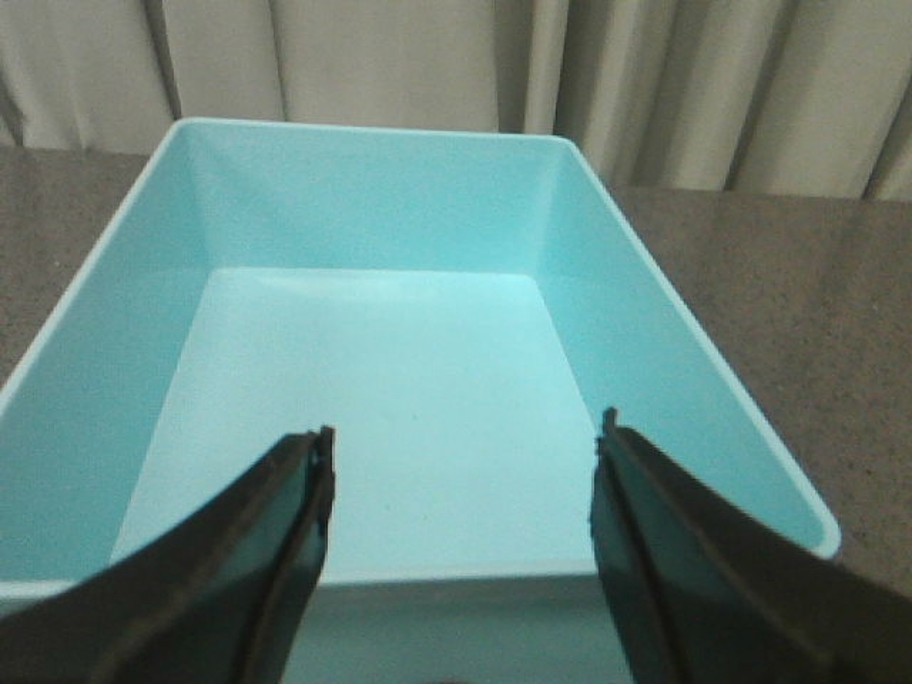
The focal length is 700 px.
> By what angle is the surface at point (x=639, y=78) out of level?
89 degrees
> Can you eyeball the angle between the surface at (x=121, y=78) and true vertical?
7 degrees
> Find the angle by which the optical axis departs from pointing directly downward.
54 degrees
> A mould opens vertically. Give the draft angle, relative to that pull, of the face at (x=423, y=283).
89 degrees
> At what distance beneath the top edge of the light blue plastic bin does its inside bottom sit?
9.8 cm
